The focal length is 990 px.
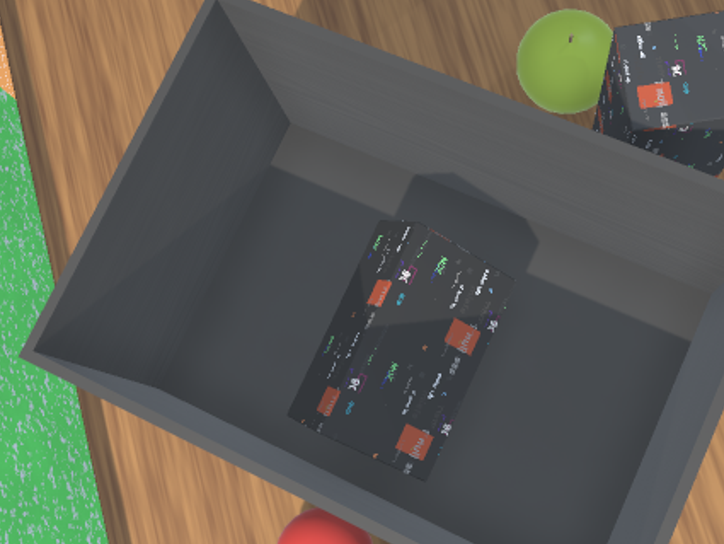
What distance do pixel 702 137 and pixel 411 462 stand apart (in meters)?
0.295

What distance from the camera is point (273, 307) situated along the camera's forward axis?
802mm

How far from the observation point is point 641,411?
2.434 feet

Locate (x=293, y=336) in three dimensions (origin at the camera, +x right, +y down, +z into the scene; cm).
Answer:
(-5.5, 5.2, 79.4)

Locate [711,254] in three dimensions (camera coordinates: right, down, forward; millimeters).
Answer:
(236, -11, 665)

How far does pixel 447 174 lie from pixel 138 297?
25.3cm

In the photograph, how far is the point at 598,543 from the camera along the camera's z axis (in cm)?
72.6

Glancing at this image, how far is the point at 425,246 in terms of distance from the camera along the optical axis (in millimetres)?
694

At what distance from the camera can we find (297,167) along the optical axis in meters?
0.825

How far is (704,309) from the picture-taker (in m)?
0.751

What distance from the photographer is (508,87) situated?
0.817 metres

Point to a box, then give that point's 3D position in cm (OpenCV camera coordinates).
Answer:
[680,89], at (19.0, -10.9, 58.9)

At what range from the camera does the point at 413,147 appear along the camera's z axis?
2.434 ft
